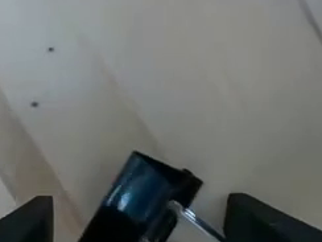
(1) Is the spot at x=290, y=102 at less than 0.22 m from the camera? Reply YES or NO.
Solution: YES
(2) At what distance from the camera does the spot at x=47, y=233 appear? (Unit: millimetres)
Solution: 93 mm
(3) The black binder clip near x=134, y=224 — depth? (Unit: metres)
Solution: 0.093 m
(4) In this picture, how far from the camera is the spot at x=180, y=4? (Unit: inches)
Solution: 3.5 in
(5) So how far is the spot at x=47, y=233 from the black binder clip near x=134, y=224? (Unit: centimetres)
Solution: 2.0 cm
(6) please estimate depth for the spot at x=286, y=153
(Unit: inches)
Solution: 3.6 in
